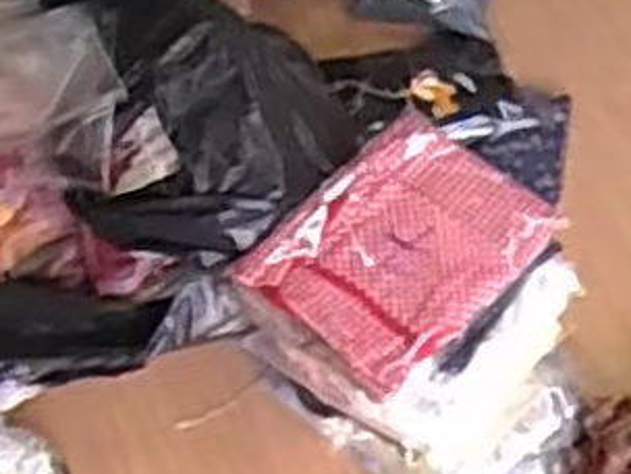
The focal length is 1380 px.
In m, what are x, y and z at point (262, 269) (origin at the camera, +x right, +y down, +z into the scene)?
(-0.056, 0.034, 1.468)

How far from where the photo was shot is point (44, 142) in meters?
1.526

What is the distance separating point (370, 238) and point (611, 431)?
363 mm

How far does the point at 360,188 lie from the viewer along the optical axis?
153.3 cm

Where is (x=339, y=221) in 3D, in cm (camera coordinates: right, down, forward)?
(2.6, -1.7, 150.7)

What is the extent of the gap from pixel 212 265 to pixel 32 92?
0.296 meters

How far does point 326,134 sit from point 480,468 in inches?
17.46

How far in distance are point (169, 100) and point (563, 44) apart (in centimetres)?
64.6

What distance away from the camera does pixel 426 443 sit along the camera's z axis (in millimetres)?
1515

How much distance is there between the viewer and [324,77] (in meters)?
1.774

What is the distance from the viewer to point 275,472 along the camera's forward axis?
161.6 cm

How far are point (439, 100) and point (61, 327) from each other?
0.601 meters

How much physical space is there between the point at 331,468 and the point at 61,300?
1.211 ft

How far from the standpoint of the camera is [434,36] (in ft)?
6.272

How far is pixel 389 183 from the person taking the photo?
154.2cm

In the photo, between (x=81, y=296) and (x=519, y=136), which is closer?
(x=81, y=296)

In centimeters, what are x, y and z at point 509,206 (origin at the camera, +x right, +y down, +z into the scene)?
(21.5, -3.3, 154.1)

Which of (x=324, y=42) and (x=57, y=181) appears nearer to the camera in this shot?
(x=57, y=181)

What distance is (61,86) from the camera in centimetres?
155.8

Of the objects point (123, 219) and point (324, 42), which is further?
point (324, 42)

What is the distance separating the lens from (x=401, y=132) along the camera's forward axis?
5.204 feet

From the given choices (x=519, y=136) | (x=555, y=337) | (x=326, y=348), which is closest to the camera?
(x=326, y=348)

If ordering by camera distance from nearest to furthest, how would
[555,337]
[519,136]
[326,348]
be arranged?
1. [326,348]
2. [555,337]
3. [519,136]
